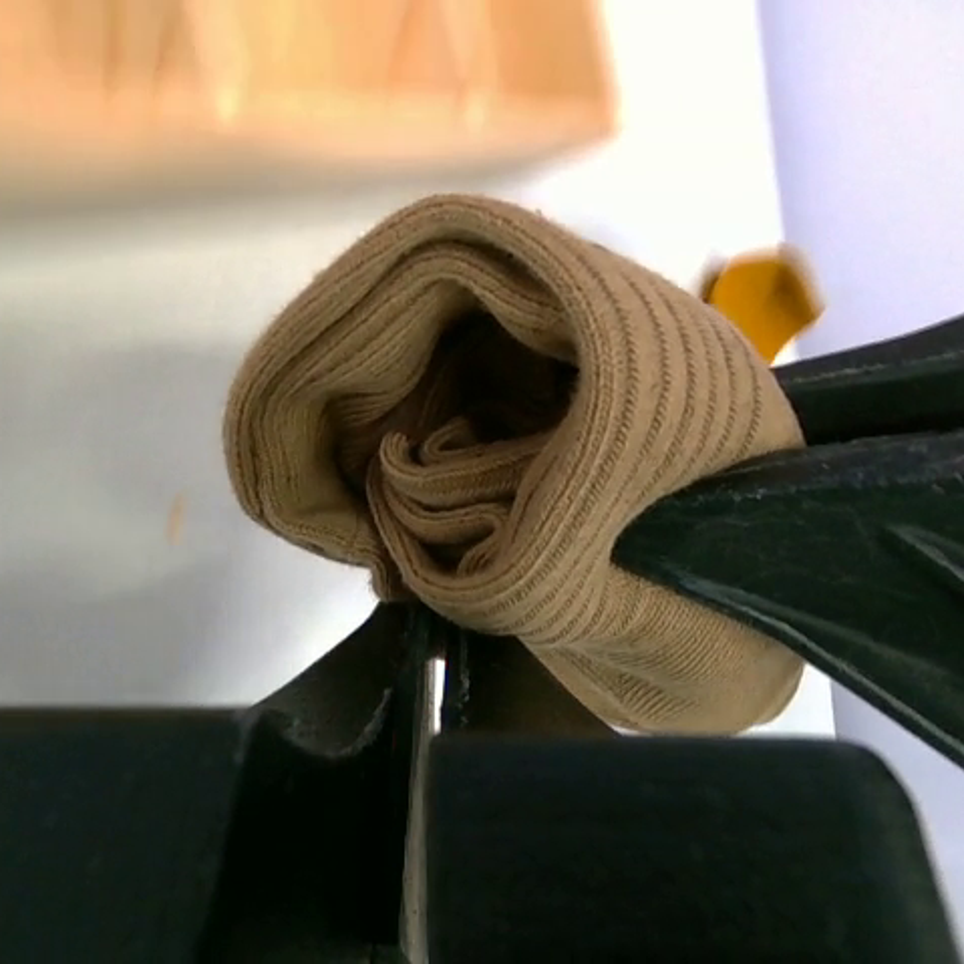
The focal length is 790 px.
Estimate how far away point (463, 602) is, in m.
0.102
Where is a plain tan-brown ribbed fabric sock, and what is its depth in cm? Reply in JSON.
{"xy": [482, 391], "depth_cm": 12.5}
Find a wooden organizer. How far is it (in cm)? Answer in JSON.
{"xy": [27, 83], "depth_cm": 15.3}
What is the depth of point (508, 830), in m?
0.031
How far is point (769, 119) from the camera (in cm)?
57.6
